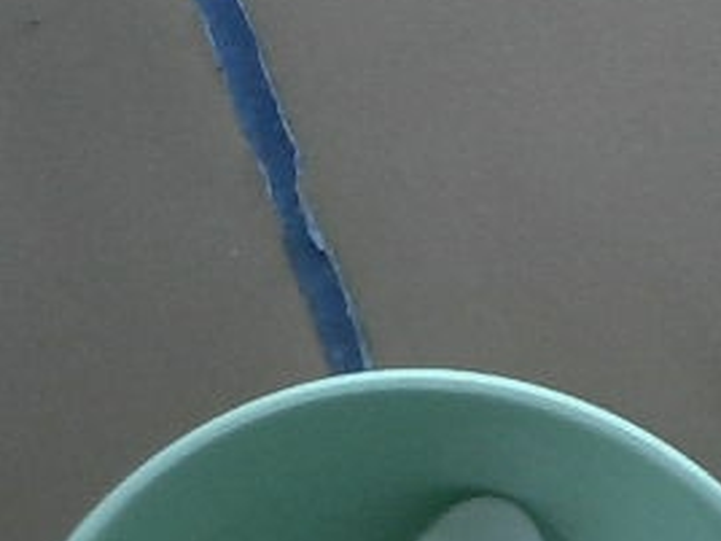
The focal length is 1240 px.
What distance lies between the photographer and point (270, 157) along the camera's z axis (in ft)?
0.835

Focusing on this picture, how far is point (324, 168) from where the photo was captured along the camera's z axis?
25.2 cm

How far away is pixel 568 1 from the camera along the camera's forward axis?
247 mm

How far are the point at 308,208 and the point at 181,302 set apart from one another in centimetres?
3.1

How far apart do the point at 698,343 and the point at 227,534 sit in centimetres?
9.5

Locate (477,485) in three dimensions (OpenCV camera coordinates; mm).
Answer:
(21, 38, 223)

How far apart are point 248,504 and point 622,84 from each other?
0.108 meters

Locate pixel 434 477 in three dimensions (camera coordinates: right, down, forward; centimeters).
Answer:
(1.3, 3.6, 22.1)

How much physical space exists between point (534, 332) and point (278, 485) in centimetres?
6.2

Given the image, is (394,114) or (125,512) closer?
(125,512)

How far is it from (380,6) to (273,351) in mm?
73

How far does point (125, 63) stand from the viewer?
0.856 ft

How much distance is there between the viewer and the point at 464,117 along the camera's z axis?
0.249 metres

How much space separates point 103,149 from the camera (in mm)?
260

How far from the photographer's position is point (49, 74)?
0.264m

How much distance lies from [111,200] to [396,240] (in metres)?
0.059

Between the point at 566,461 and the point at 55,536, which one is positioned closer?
the point at 566,461

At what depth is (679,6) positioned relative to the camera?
243 millimetres

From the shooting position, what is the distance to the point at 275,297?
0.252m

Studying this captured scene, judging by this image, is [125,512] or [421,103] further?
[421,103]

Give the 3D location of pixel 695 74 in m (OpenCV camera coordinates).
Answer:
(0.067, -0.039, 0.241)
